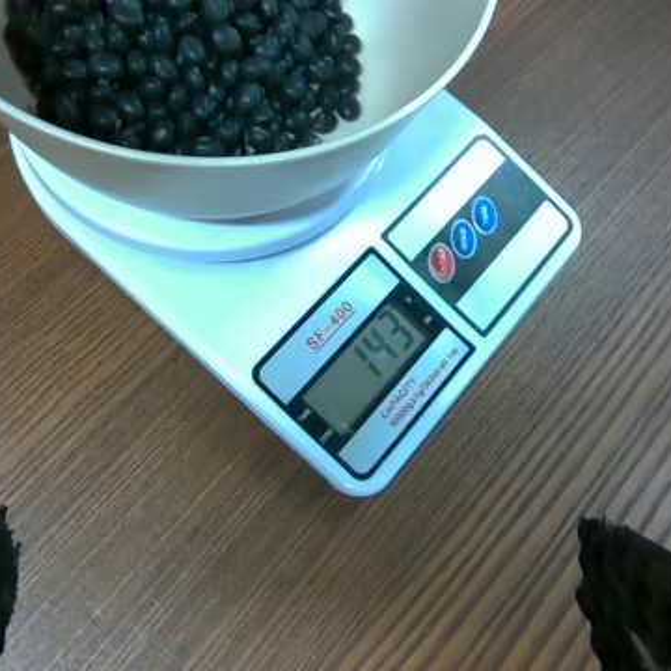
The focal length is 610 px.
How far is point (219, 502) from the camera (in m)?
0.220
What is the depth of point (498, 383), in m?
0.246
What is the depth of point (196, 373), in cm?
23.1
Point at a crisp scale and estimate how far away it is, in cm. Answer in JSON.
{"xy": [349, 301], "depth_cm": 22.3}
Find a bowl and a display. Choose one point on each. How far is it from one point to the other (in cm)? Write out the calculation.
Bowl: at (418, 34), depth: about 20.5 cm
Display: at (386, 345), depth: about 22.3 cm
Gap across the image: about 10.7 cm
Depth gap = 22.3 - 20.5 = 1.8 cm
Distance = sqrt(gap across the image^2 + depth gap^2) = sqrt(10.7^2 + 1.8^2) = 10.9 cm
